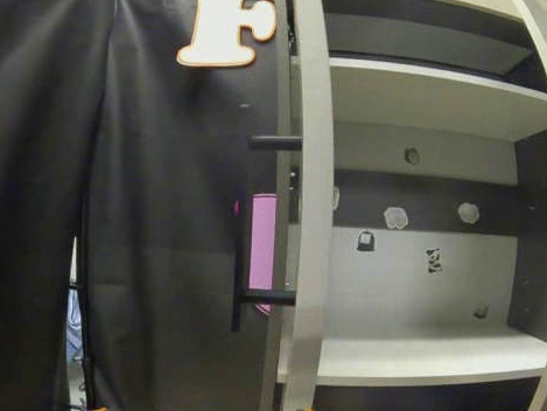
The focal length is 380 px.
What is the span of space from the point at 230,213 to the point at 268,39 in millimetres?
451

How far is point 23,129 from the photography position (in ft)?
1.688

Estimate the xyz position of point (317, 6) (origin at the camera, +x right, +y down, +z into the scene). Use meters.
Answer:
(0.030, -0.127, 0.183)

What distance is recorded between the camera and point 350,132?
69.8cm

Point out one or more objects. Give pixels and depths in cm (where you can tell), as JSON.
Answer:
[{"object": "black handle", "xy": [240, 280]}, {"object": "grey cabinet", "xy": [430, 359], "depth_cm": 46.1}]

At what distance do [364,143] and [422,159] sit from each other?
0.390 feet

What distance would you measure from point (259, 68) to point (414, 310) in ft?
2.091

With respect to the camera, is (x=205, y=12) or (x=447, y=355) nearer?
(x=447, y=355)

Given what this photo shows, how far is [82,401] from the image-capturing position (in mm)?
688

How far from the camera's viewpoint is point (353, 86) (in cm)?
53.4

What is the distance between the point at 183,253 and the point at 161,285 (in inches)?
3.64

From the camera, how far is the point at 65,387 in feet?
2.134

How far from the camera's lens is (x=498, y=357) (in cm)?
43.8

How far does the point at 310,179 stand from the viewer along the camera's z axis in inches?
6.77

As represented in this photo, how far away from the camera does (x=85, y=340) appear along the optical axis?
686 millimetres

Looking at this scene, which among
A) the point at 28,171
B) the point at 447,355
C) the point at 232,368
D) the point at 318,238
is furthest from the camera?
the point at 232,368

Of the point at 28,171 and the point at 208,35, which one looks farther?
the point at 208,35

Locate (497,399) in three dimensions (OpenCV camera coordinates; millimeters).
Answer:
(458, 390, 534)
